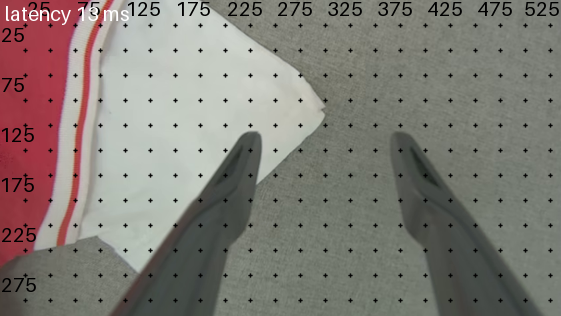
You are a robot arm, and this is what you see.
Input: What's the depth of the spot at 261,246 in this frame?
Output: About 19.8 centimetres
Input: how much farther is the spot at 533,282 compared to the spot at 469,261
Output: About 14.3 centimetres
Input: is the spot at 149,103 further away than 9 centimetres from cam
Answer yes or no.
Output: Yes
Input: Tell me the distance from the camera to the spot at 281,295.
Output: About 20.4 centimetres
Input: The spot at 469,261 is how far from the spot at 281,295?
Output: About 15.6 centimetres
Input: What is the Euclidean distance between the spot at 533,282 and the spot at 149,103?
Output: About 26.9 centimetres
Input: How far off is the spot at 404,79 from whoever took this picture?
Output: About 18.5 centimetres
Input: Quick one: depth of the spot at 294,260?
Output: About 20.0 centimetres
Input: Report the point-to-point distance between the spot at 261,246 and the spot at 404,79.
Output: About 13.0 centimetres
